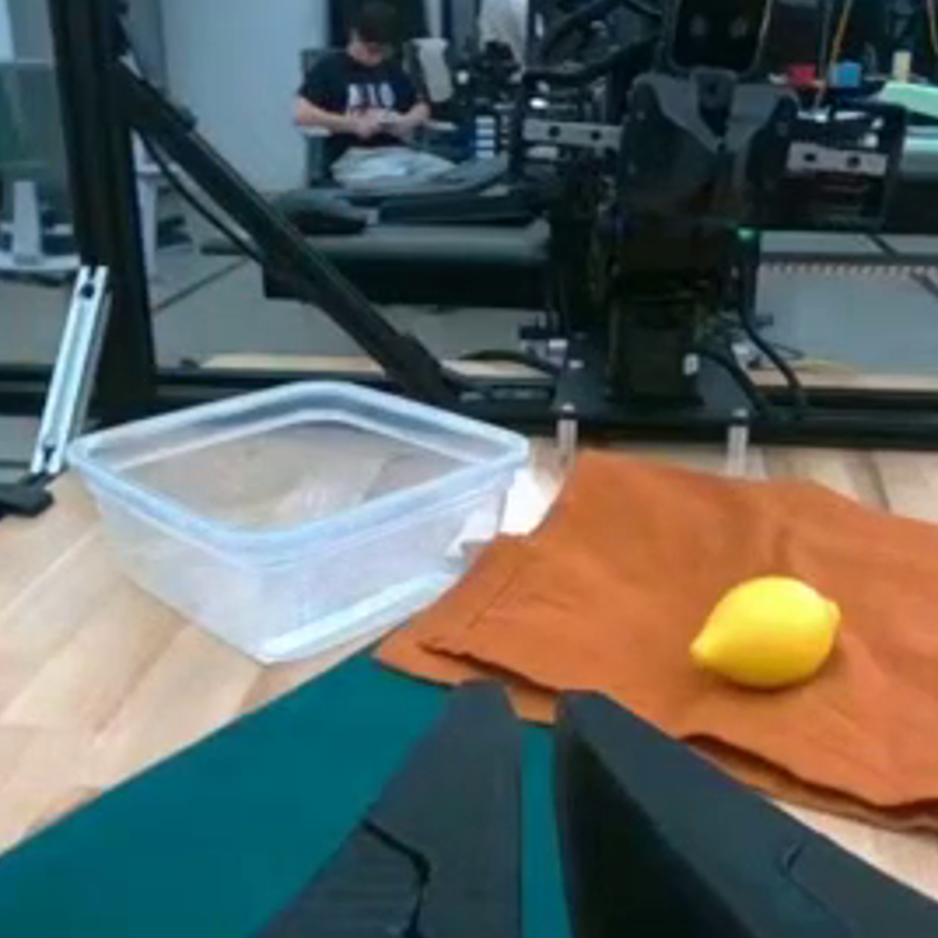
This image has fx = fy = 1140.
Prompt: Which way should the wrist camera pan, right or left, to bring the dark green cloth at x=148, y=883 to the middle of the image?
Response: Left.

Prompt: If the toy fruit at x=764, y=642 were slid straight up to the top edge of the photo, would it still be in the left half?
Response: No.

